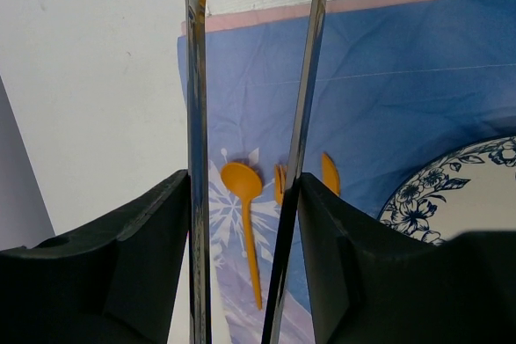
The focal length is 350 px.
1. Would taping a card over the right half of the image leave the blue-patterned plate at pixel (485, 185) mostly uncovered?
No.
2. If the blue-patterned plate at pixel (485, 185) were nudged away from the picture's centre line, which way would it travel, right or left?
Right.
